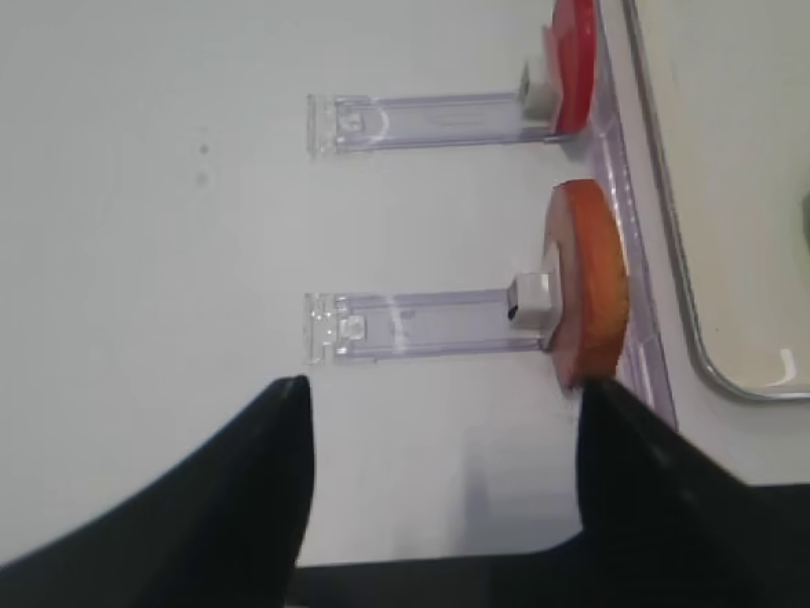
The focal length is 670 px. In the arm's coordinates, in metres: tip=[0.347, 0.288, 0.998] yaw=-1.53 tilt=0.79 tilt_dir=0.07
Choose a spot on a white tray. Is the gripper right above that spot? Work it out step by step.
White tray: pixel (758, 39)
Going straight down, the gripper lands at: (453, 495)
Gap right in the picture ≈ 0.197 m
Gap up in the picture ≈ 0.272 m
Picture right, in the arm's axes = (cos(yaw), sin(yaw)) = (cos(-1.53), sin(-1.53)) = (0.041, -0.999)
Picture up, in the arm's axes = (-sin(yaw), cos(yaw)) = (0.999, 0.041)
Move = gap right · picture right + gap up · picture up = 0.197 · (0.041, -0.999) + 0.272 · (0.999, 0.041) = (0.280, -0.186) m
Goal = tip + move = (0.347, 0.288) + (0.280, -0.186) = (0.627, 0.102) m
Distance to move = √(0.280² + (-0.186)²) = 0.336 m
Lined up (within 0.02 m)? 0.336 ≥ 0.02, so no
